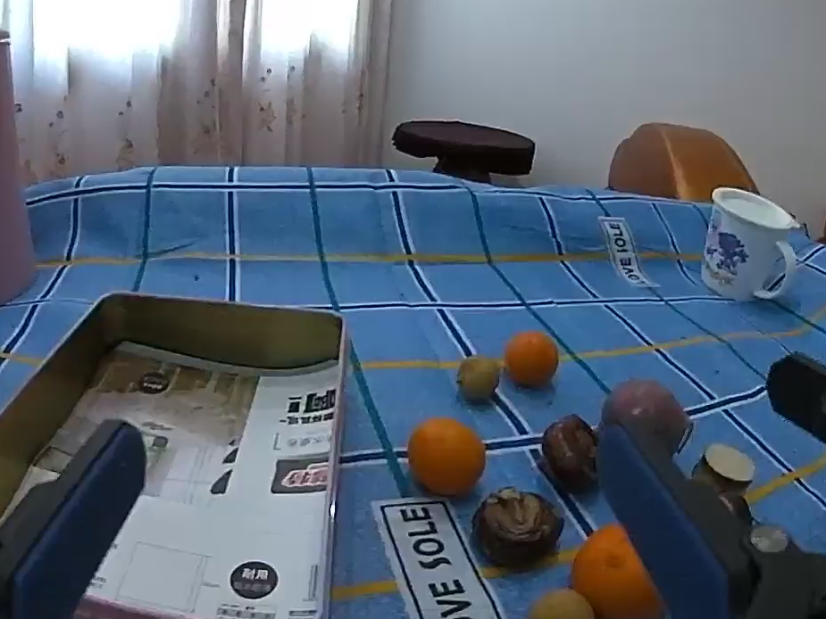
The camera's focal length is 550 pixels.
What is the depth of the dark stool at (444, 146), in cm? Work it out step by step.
Actual size: about 58.2 cm
Edges: (393, 136), (531, 164)
Apparent size = sqrt((531 - 393)^2 + (164 - 136)^2) = 141 px
Depth = focal length * actual size / apparent size = 550 * 58.2 / 141 = 227.0 cm
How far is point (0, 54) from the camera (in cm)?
32.0
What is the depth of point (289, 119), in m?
1.93
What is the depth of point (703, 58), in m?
2.09
